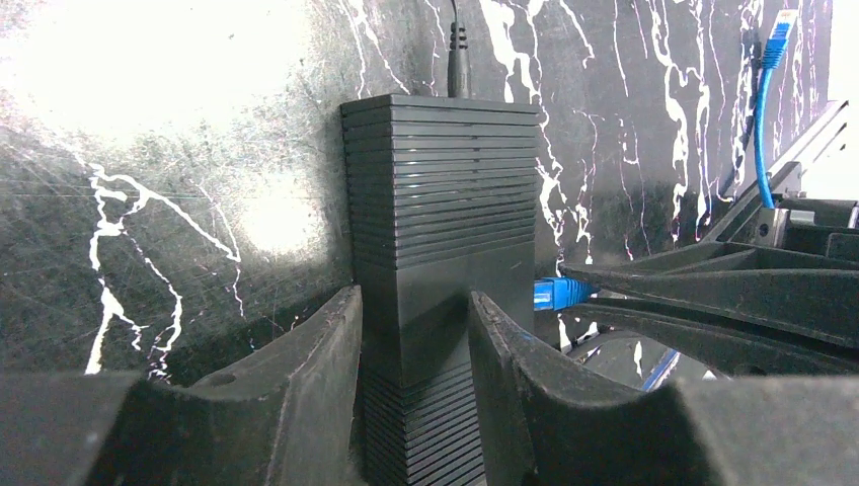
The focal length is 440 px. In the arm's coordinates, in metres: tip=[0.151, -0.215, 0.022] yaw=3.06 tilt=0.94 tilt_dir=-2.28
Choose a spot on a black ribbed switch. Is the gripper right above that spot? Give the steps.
Black ribbed switch: pixel (442, 192)
Where the gripper would land: (414, 299)
Gap right in the image ≈ 0.003 m
Gap up in the image ≈ 0.036 m
Image right, in the arm's axes = (cos(yaw), sin(yaw)) = (cos(3.06), sin(3.06)) = (-0.997, 0.082)
Image up, in the arm's axes = (-sin(yaw), cos(yaw)) = (-0.082, -0.997)
Move = gap right × image right + gap up × image up = 0.003 × (-0.997, 0.082) + 0.036 × (-0.082, -0.997) = (-0.006, -0.036) m
Target = tip + move = (0.151, -0.215) + (-0.006, -0.036) = (0.145, -0.251) m
Distance to move = √((-0.006)² + (-0.036)²) = 0.036 m
Lined up (within 0.02 m)? 0.036 ≥ 0.02, so no
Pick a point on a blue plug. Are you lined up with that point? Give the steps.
Blue plug: pixel (563, 293)
Where the gripper would land: (414, 299)
Gap right in the image ≈ 0.075 m
Gap up in the image ≈ -0.008 m
Image right, in the arm's axes = (cos(yaw), sin(yaw)) = (cos(3.06), sin(3.06)) = (-0.997, 0.082)
Image up, in the arm's axes = (-sin(yaw), cos(yaw)) = (-0.082, -0.997)
Move = gap right × image right + gap up × image up = 0.075 × (-0.997, 0.082) + (-0.008) × (-0.082, -0.997) = (-0.074, 0.014) m
Target = tip + move = (0.151, -0.215) + (-0.074, 0.014) = (0.077, -0.201) m
Distance to move = √((-0.074)² + 0.014²) = 0.075 m
Lined up (within 0.02 m)? 0.075 ≥ 0.02, so no
